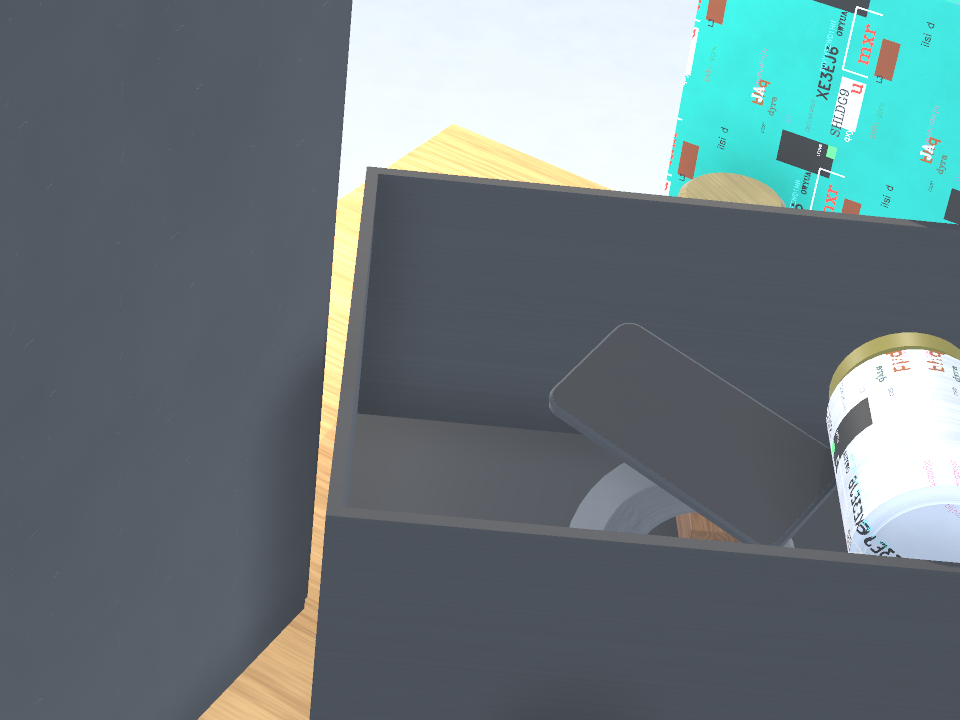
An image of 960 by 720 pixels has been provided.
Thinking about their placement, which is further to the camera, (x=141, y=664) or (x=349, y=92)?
(x=349, y=92)

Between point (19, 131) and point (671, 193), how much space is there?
0.686m

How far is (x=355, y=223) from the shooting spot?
56.95 inches

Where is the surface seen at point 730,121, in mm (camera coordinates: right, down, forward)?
(155, -147, 1316)

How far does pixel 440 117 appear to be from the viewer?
3.470m

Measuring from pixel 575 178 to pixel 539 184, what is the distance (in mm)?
346

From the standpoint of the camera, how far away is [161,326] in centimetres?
88.0

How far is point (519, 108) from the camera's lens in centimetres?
352.2

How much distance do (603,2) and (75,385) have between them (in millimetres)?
3133

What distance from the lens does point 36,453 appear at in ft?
2.715

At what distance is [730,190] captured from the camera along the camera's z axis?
4.242 feet

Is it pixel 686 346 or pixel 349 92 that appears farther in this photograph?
pixel 349 92

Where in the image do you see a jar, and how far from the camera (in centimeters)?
(898,447), 99.0 centimeters

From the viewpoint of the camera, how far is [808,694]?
994 mm

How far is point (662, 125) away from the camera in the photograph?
352.6 centimetres

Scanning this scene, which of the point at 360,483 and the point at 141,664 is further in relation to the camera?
the point at 360,483

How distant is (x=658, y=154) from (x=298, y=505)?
2.434 meters

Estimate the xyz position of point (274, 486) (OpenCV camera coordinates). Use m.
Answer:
(-0.101, 0.062, 1.042)
